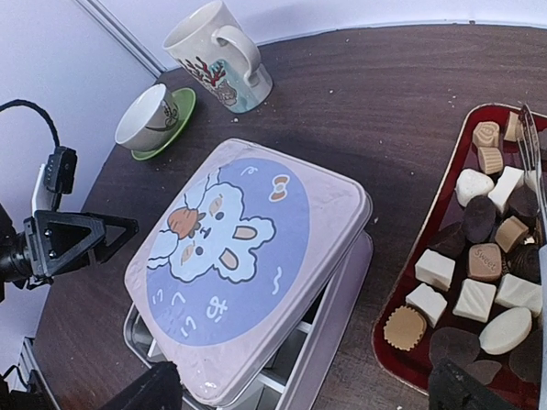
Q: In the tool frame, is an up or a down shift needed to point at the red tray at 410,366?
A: Down.
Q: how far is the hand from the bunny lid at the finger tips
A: ~5.1 inches.
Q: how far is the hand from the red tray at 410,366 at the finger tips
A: ~5.3 inches.
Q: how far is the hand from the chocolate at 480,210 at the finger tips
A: ~7.0 inches.
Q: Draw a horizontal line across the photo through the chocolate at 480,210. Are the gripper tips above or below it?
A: Below.
